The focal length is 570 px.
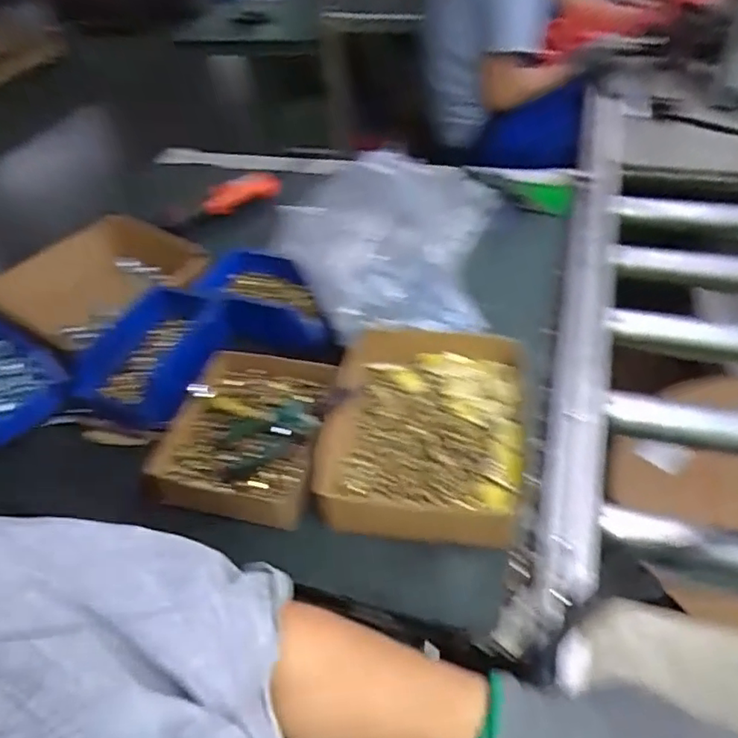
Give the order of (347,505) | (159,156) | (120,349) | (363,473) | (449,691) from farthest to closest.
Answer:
(159,156) > (120,349) > (363,473) > (347,505) > (449,691)

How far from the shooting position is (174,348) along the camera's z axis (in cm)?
65.3

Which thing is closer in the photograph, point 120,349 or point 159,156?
point 120,349

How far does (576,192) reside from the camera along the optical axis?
90.0cm

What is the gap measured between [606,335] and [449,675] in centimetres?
52.7

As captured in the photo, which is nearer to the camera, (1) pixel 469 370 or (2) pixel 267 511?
(2) pixel 267 511

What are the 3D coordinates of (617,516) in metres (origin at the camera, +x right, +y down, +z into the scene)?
(0.239, 0.142, 0.553)

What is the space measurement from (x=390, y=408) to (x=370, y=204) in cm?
20.9

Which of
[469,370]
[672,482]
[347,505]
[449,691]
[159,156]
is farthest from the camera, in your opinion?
[159,156]

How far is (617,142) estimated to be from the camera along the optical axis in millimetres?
1143

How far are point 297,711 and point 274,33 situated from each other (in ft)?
7.715

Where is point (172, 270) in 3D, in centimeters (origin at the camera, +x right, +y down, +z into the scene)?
(-27.0, -13.6, 78.7)

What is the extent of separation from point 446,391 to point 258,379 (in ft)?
0.658

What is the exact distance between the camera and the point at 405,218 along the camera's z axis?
24.55 inches

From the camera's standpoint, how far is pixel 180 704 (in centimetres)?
23.0

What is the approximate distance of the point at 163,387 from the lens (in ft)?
2.051

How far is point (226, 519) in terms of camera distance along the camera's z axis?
1.676 feet

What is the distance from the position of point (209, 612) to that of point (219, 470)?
0.853 feet

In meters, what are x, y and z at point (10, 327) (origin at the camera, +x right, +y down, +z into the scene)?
(-0.399, -0.046, 0.639)

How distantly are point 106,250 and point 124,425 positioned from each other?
0.320m

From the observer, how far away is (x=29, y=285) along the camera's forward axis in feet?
2.620

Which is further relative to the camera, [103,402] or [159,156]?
[159,156]

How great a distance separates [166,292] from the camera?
684mm
